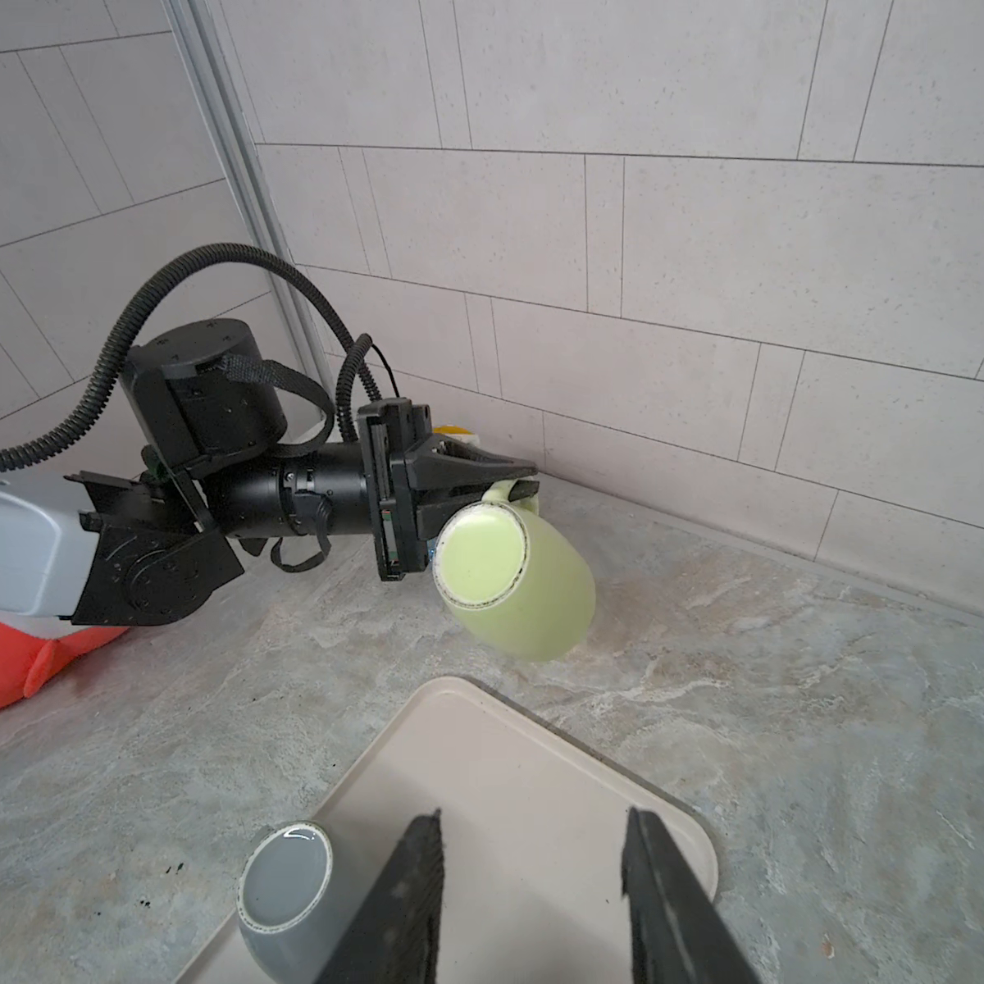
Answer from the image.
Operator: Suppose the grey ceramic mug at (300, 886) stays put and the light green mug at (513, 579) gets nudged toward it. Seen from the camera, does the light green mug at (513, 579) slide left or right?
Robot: left
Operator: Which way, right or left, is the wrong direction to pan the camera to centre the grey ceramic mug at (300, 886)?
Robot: right
